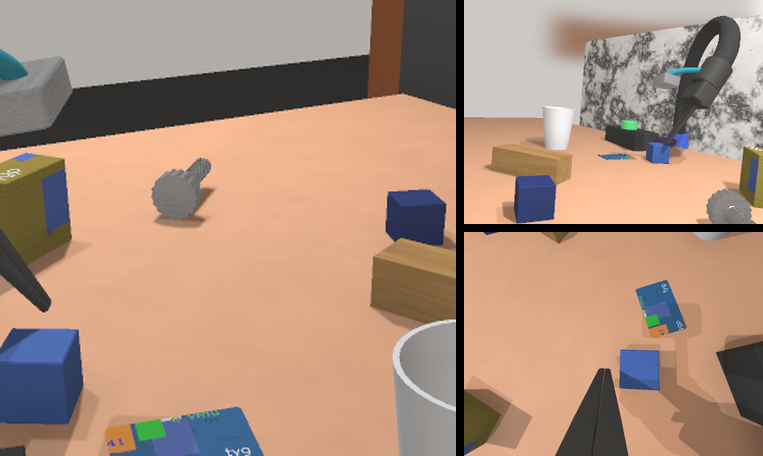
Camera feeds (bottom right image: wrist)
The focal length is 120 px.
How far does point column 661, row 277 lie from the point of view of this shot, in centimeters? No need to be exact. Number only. 20
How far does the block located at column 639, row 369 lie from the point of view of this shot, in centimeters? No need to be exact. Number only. 13
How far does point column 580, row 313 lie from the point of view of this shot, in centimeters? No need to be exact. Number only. 20
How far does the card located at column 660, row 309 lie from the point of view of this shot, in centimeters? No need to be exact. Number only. 19
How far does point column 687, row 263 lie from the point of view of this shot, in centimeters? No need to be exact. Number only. 20
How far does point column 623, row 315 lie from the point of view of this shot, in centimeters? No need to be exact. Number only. 19
